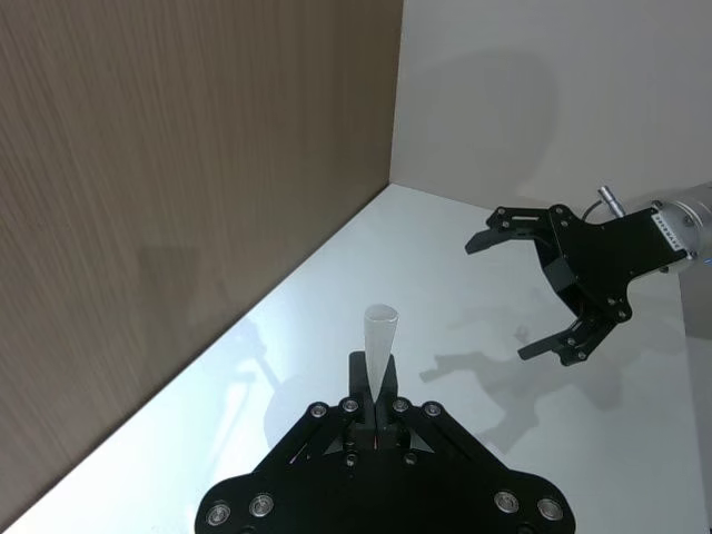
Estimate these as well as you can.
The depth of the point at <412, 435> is 147 millimeters.
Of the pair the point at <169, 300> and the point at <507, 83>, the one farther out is the point at <507, 83>.
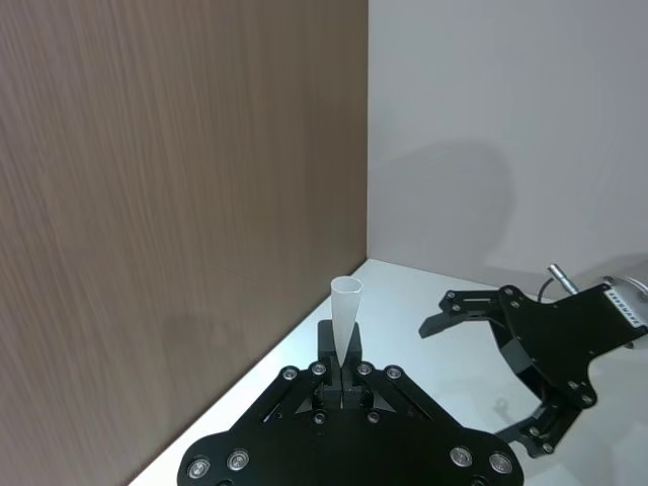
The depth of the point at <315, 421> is 130 millimeters.
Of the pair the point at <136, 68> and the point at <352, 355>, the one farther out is the point at <136, 68>.
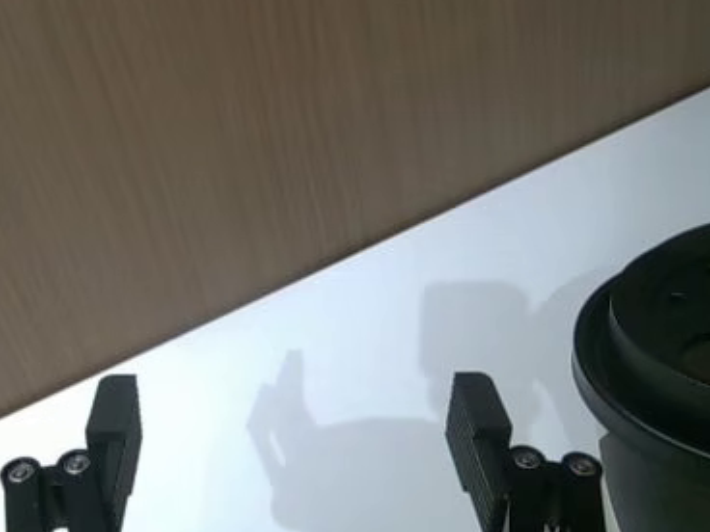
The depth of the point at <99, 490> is 152 millimeters.
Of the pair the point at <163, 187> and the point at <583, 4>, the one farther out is the point at <583, 4>.
